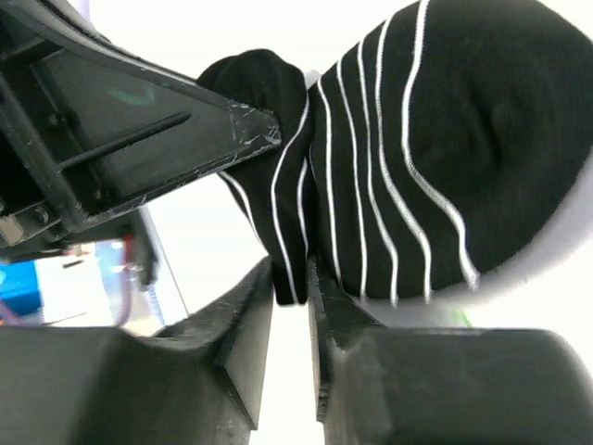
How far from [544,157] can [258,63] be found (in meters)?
0.101

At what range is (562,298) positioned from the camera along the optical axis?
7.9 cm

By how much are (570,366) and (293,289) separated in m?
0.117

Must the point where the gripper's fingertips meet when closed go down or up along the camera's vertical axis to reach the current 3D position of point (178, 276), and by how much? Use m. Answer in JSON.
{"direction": "down", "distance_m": 0.033}

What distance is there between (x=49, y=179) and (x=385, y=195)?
0.387 ft

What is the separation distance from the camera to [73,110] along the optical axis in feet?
0.439

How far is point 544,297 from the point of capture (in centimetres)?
8.2

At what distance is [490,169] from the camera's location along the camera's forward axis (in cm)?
8.8

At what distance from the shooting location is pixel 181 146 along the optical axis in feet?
0.460

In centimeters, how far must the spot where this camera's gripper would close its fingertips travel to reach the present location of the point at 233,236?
8.1

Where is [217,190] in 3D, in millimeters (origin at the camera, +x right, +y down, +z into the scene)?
(-55, -19, 233)

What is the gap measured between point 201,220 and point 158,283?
178mm

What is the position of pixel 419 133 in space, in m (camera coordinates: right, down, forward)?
(0.032, -0.024, 0.100)

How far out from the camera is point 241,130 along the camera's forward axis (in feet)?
0.452

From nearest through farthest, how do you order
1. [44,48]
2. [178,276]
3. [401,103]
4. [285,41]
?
[401,103] → [44,48] → [285,41] → [178,276]

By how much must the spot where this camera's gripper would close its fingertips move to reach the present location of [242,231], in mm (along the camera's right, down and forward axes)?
(-30, -12, 61)

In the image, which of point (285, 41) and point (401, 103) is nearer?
point (401, 103)

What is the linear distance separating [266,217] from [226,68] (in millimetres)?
59

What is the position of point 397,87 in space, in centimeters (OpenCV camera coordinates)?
(2.6, -3.8, 10.3)

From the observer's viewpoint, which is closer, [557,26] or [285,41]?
[557,26]

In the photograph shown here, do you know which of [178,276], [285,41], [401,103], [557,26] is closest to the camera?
[557,26]

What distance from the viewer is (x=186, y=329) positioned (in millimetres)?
76

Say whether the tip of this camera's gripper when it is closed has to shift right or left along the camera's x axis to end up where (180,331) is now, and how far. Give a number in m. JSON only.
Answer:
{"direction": "left", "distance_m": 0.020}

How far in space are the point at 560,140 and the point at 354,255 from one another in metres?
0.070

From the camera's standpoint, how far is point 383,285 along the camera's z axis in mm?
120

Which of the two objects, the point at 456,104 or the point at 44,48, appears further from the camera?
the point at 44,48

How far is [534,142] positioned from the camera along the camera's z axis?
0.079 metres
